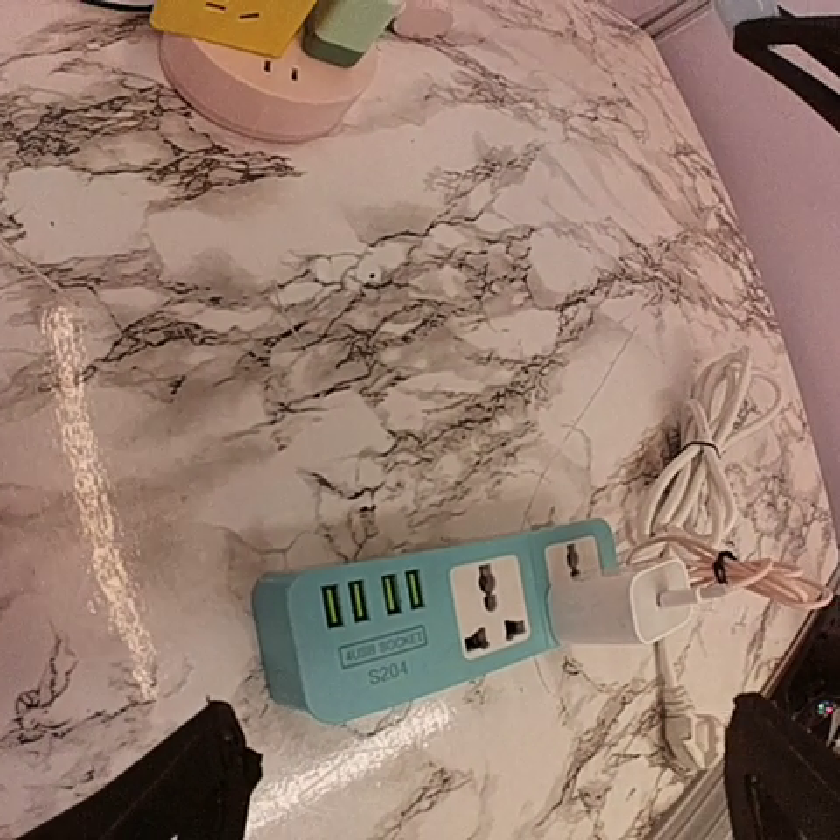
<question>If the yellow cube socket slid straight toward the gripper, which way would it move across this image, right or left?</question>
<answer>right</answer>
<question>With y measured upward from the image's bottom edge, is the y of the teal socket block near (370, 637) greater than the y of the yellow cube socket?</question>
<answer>no</answer>
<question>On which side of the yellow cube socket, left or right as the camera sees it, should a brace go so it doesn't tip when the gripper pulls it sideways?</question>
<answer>right</answer>
